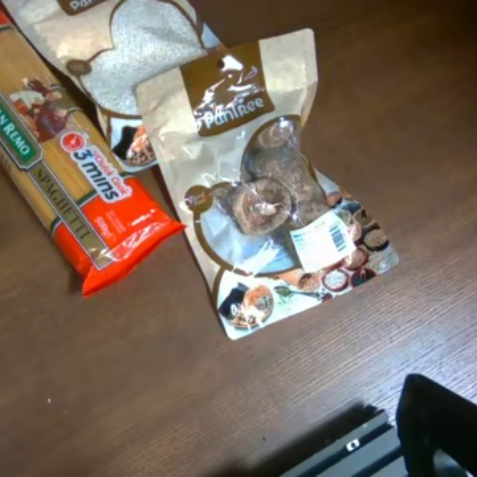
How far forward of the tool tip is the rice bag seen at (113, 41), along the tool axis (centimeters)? approx. 36.7 centimeters
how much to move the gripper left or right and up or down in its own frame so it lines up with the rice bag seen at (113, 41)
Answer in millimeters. left by 71 millimeters; up by 72 millimeters
